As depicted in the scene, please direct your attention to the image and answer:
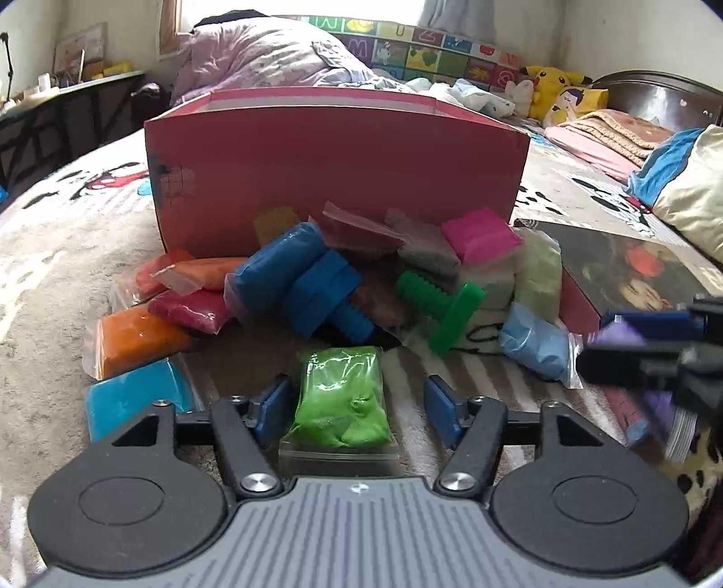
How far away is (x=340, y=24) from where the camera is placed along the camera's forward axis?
1.24 metres

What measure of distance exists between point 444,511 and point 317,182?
0.649 feet

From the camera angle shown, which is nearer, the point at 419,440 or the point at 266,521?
the point at 266,521

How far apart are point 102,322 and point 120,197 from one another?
26.0cm

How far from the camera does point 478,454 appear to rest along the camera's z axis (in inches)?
2.74

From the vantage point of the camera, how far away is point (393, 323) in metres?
0.19

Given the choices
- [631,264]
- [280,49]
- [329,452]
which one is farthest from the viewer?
[280,49]

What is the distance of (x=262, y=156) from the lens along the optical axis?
190 millimetres

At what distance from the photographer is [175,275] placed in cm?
16.5

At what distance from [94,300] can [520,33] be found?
2.21 m

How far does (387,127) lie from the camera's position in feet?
0.63

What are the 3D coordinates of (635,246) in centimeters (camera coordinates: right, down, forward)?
(30.3, -6.0, 27.5)

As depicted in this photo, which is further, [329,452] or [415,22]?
[415,22]

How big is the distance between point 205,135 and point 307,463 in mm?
189

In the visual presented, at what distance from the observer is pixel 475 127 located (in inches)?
7.91

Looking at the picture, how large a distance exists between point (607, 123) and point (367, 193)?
1.18m

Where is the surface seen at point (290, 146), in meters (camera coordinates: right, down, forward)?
(-0.042, -0.095, 0.189)

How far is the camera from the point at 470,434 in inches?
3.11

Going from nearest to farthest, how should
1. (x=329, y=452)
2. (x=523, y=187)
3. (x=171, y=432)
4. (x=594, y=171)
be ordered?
(x=171, y=432) < (x=329, y=452) < (x=523, y=187) < (x=594, y=171)

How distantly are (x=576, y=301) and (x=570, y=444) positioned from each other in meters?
0.16

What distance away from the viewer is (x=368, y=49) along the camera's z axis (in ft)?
4.45

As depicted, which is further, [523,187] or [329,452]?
[523,187]

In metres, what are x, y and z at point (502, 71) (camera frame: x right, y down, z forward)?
(0.809, -1.293, 1.453)
